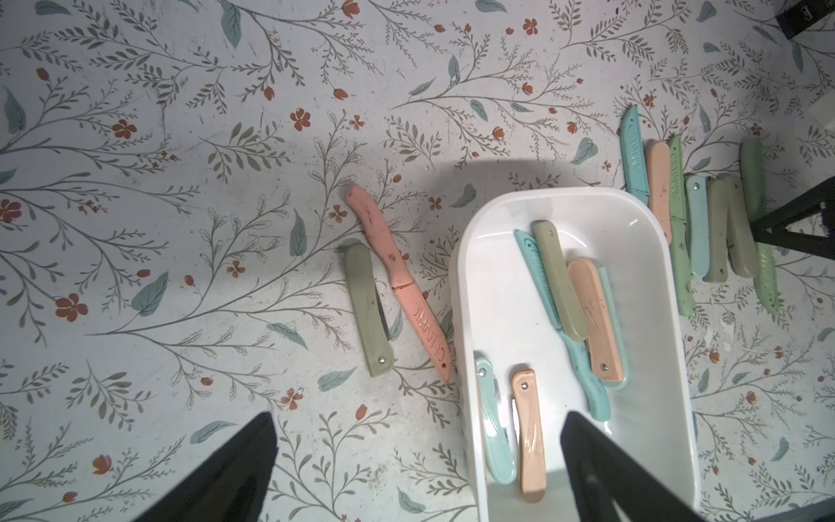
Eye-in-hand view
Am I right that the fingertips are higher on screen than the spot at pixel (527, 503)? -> yes
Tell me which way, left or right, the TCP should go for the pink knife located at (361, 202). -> left
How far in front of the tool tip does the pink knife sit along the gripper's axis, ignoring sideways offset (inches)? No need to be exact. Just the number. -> 7
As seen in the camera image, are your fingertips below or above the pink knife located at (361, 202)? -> below
